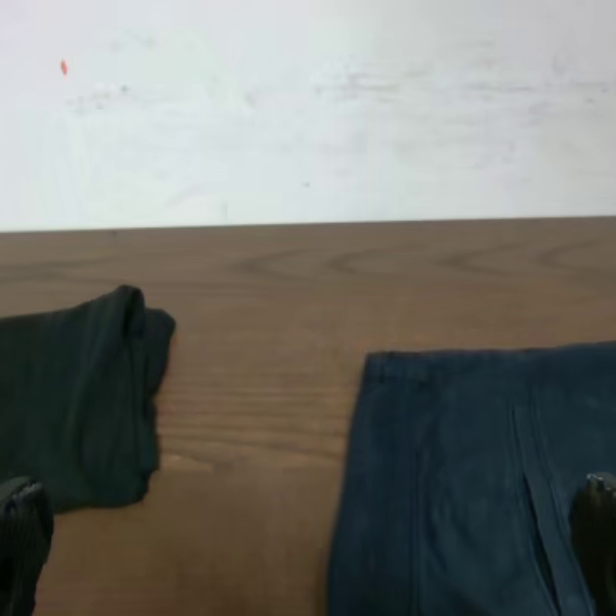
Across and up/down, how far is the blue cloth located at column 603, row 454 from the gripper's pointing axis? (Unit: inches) right 6.5 and down 5.6
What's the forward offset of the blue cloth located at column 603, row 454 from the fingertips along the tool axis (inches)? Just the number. 7.0
